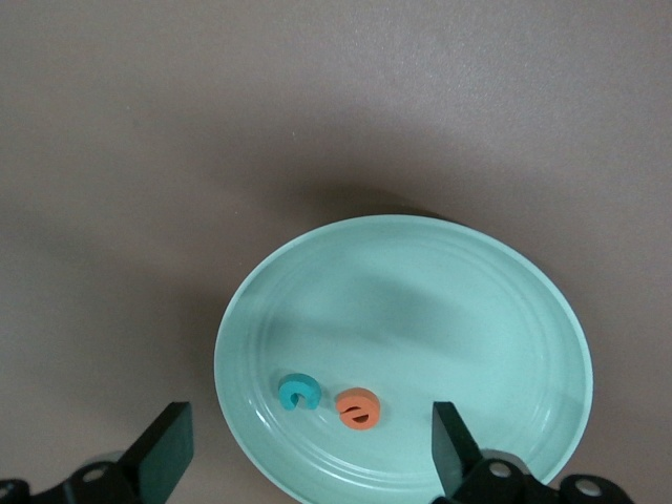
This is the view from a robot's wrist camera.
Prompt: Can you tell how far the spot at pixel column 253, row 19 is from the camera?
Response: 19.1 centimetres

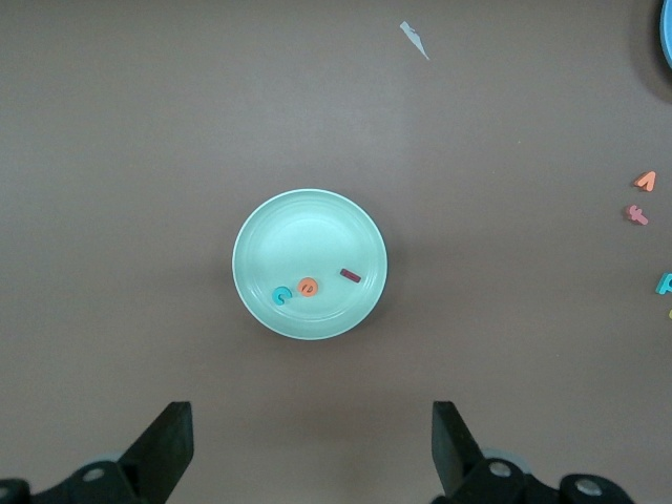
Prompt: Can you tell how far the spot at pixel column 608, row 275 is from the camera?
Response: 56.1 centimetres

